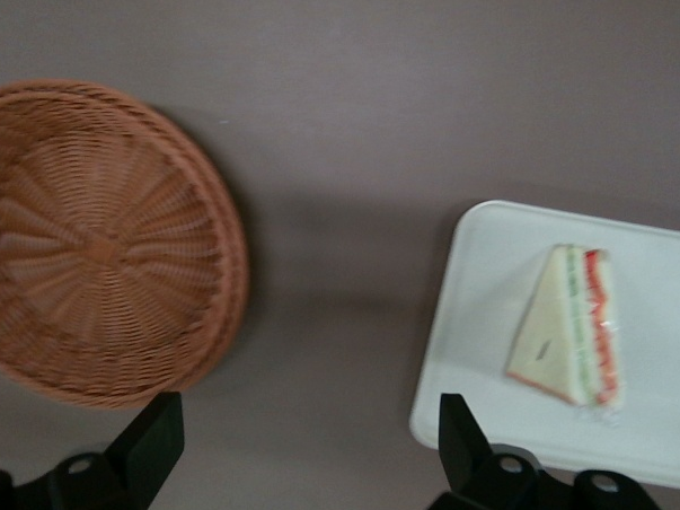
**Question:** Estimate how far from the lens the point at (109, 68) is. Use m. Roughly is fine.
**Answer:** 0.39m.

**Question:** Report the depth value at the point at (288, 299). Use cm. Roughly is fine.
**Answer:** 44cm.

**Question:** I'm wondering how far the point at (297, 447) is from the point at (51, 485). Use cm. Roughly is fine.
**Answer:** 41cm.

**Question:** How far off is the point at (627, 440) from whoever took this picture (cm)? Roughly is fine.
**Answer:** 45cm.

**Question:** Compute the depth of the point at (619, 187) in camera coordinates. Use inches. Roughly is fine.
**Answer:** 15in.

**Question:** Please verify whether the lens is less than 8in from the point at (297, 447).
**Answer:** No.

